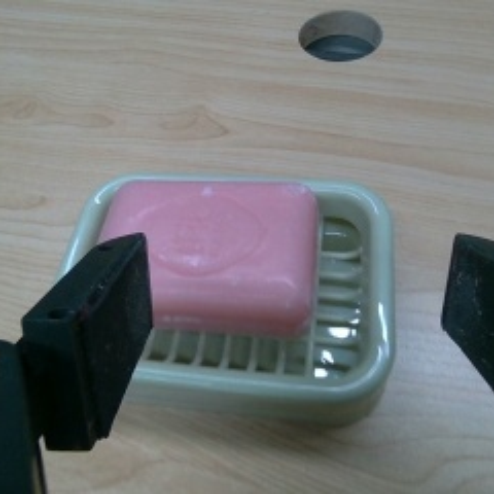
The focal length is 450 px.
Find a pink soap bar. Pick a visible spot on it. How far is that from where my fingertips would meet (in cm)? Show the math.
Where the fingertips would meet: pixel (296, 272), depth ≈ 11.2 cm
Pink soap bar: pixel (206, 254), depth ≈ 15.0 cm
Forward = object depth - fingertip depth = 15.0 - 11.2 = 3.8 cm
Right of the fingertips ≈ -2.7 cm
Down from the fingertips ≈ -0.4 cm
Straight-line distance = sqrt(forward^2 + right^2 + down^2) = sqrt(3.8^2 + (-2.7)^2 + (-0.4)^2) = 4.7 cm
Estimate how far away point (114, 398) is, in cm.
7.8
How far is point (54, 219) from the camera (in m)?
0.220
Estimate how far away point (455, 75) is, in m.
0.244
